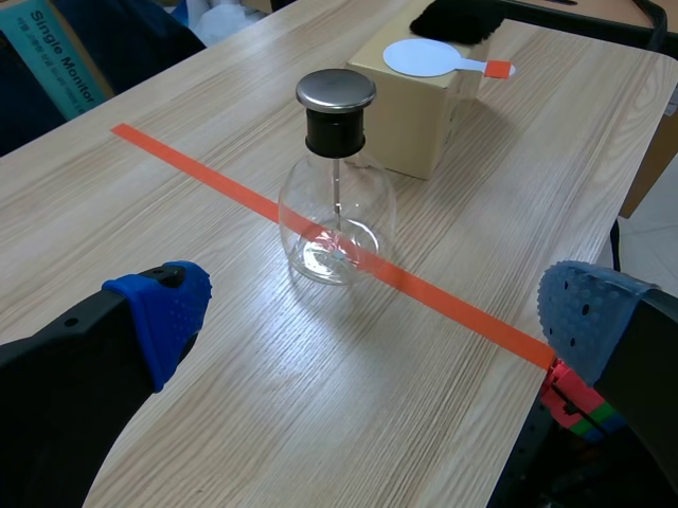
<question>Seen from the camera, which is farther off, the spot at pixel (165, 215) or the flask at (337, 201)?</question>
<answer>spot at pixel (165, 215)</answer>
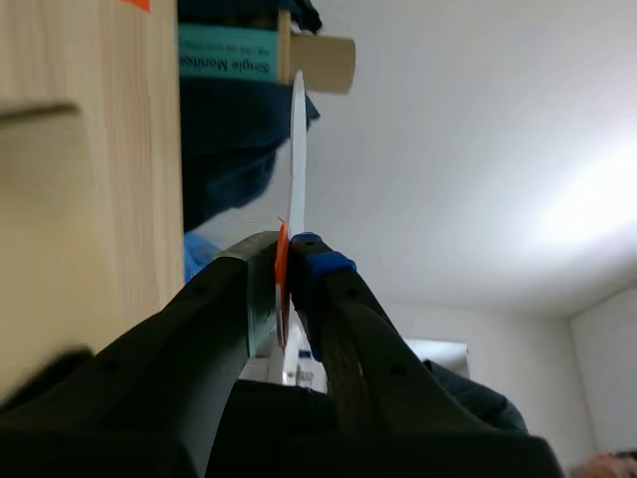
<question>Seen from the camera, which is farther off, the spot at pixel (539, 103) or the spot at pixel (38, 120)?</question>
<answer>spot at pixel (539, 103)</answer>
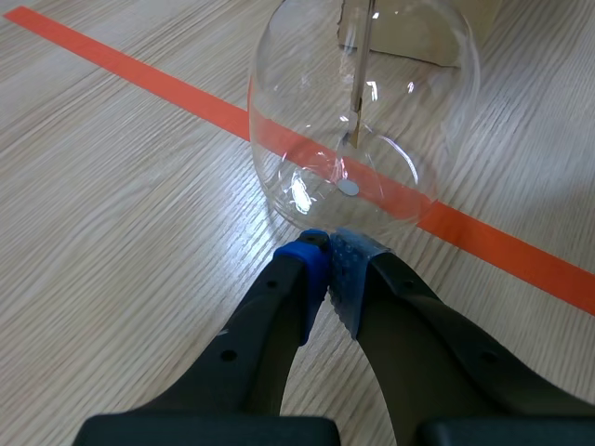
<question>Seen from the camera, which is farther off, the spot at pixel (512, 285) or the spot at pixel (358, 226)?</question>
<answer>spot at pixel (358, 226)</answer>
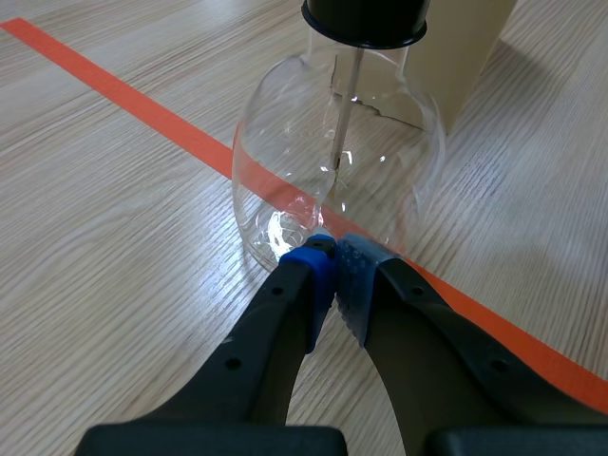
<question>Seen from the camera, which is farther off, the spot at pixel (124, 49) or the spot at pixel (53, 183)?</question>
<answer>spot at pixel (124, 49)</answer>
